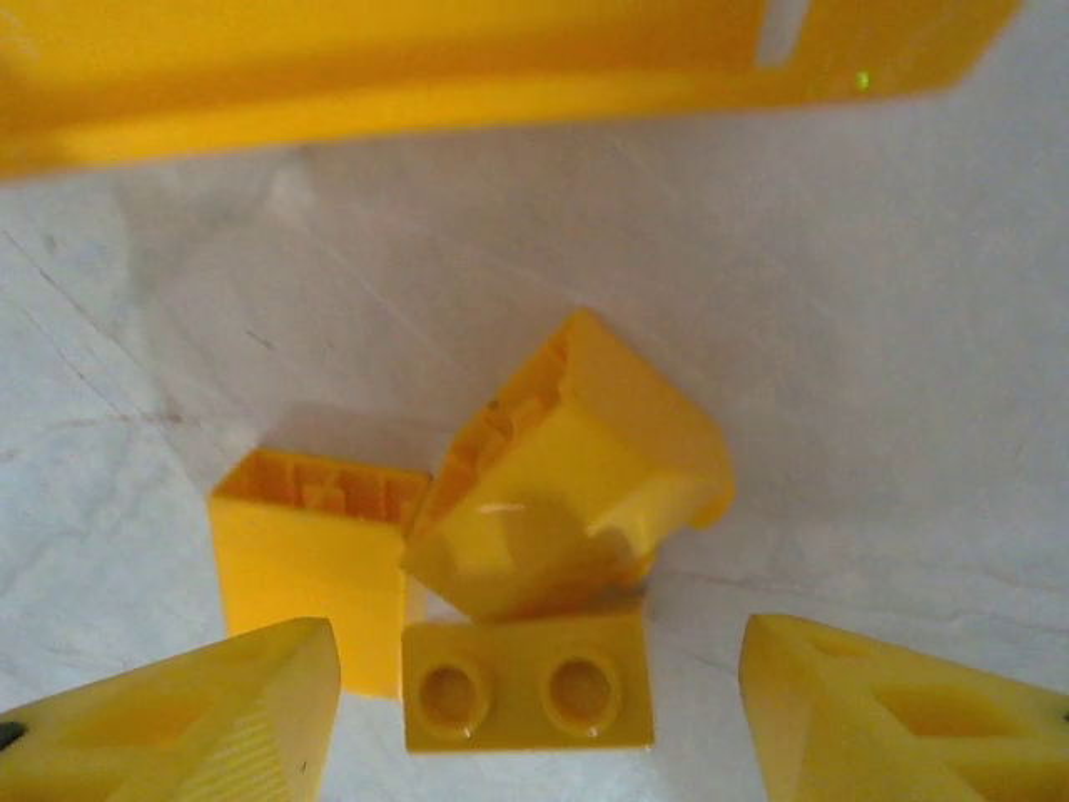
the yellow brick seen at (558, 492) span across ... 4 centimeters
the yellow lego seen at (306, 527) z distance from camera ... 10 centimeters
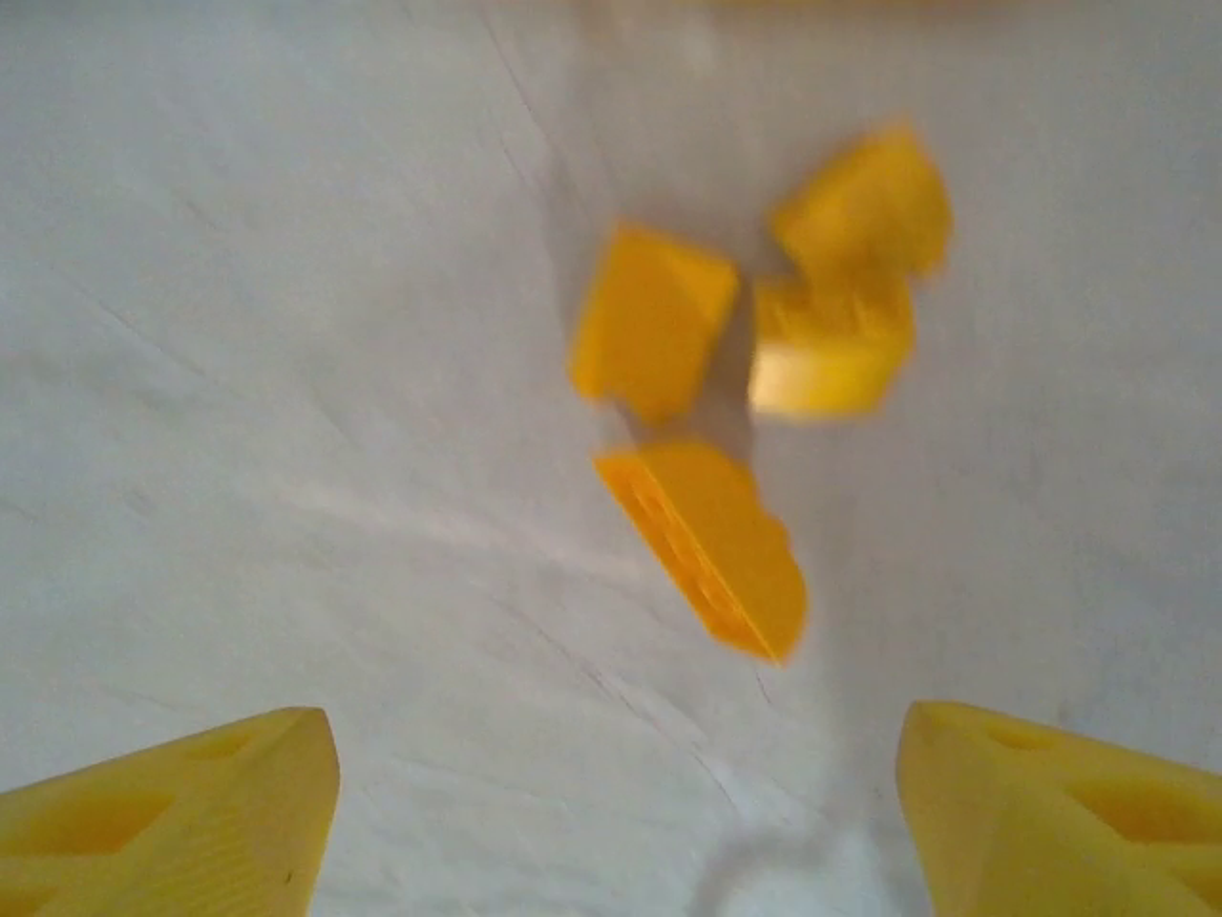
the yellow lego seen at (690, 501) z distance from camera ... 18 centimeters
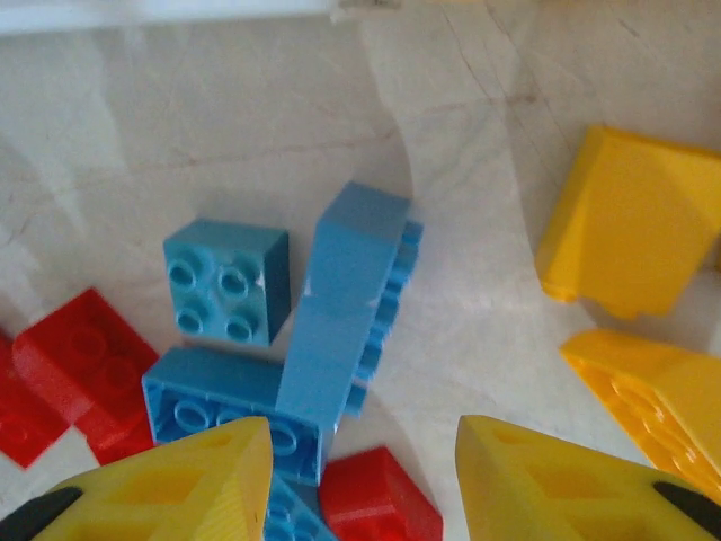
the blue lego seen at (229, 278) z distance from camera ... 13 centimeters
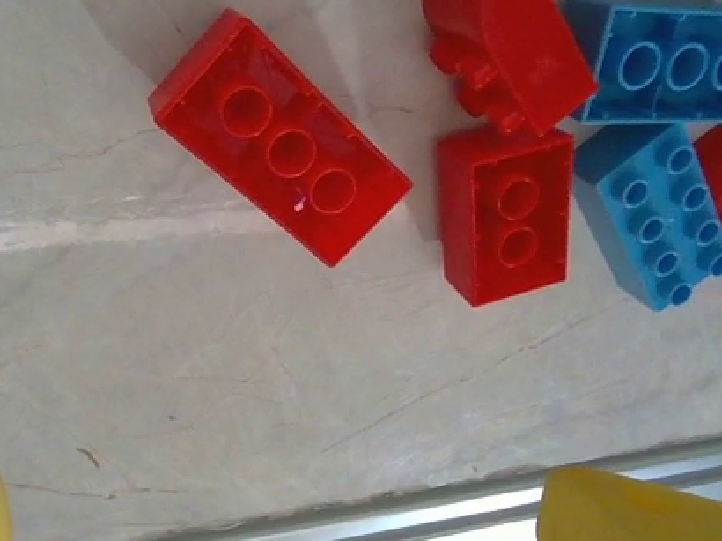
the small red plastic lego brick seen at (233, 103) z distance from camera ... 17 centimeters
